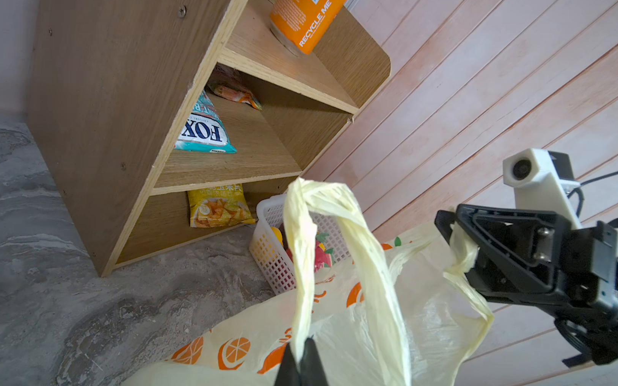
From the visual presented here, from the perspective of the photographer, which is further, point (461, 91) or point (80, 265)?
point (461, 91)

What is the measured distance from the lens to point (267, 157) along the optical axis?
1.479ft

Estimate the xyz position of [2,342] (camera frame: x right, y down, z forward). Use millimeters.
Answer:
(-305, 139, 233)

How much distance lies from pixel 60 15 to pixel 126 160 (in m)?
0.175

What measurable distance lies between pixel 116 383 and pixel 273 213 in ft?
1.102

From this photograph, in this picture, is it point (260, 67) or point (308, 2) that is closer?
point (260, 67)

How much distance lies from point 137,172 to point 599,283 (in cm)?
39.1

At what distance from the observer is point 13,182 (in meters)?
0.320

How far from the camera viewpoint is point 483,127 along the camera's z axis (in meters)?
0.552

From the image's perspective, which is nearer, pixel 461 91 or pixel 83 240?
pixel 83 240

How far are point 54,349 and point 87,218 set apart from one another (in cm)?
14.0

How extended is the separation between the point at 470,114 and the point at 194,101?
0.566m

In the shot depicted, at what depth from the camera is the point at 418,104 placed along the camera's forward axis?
607mm

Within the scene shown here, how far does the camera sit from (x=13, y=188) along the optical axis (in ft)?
1.035

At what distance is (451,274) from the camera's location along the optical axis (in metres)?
0.237

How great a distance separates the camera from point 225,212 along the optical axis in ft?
1.583

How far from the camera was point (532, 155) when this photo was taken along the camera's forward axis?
10.24 inches

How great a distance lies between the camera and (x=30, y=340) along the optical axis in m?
0.246

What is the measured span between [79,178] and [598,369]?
91.5 cm

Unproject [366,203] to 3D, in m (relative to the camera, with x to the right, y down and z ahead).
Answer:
(0.152, 0.030, 0.685)

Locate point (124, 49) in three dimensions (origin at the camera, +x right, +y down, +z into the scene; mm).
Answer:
(-162, -117, 225)

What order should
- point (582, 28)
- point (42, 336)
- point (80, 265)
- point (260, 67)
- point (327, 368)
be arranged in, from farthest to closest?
point (582, 28)
point (80, 265)
point (42, 336)
point (260, 67)
point (327, 368)

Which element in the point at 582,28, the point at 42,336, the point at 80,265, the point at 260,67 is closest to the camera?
the point at 260,67
